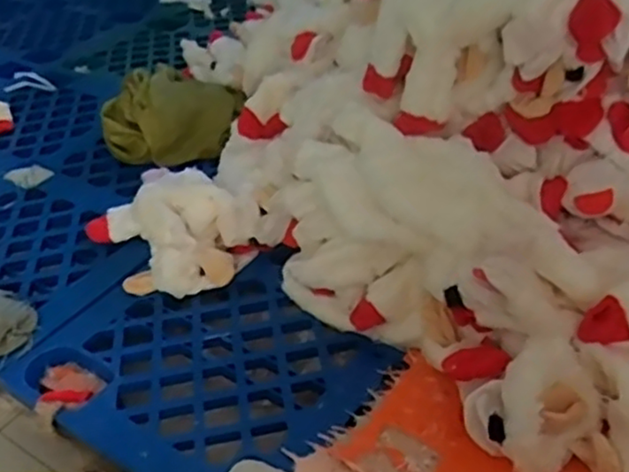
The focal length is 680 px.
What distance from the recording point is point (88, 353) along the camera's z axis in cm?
132.1

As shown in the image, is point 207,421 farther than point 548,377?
Yes

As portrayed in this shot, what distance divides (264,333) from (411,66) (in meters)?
0.579

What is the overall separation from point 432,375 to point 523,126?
1.562 ft

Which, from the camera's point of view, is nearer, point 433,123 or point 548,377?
point 548,377

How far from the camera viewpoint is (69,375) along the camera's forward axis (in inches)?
52.28

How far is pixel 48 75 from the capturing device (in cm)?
259.5

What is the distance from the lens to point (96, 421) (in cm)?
119.2

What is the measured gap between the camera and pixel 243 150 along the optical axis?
171.5cm

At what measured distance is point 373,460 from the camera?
3.315 ft

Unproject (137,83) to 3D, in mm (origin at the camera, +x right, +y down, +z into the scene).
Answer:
(-505, -434, 1981)

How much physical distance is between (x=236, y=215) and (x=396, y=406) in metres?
0.567

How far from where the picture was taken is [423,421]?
1063 mm

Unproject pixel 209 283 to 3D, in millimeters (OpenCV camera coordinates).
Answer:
(-216, 99, 1406)

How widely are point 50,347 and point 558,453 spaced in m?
0.948

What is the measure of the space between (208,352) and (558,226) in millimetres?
680

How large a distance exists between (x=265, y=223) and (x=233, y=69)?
37.02 inches

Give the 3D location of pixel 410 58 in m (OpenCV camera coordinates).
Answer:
(0.179, -0.332, 1.282)

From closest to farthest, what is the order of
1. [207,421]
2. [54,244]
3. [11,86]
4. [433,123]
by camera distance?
[207,421]
[433,123]
[54,244]
[11,86]

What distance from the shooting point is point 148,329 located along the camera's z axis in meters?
1.351

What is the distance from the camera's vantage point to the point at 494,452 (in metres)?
0.977

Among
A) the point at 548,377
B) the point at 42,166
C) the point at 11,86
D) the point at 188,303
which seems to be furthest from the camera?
the point at 11,86
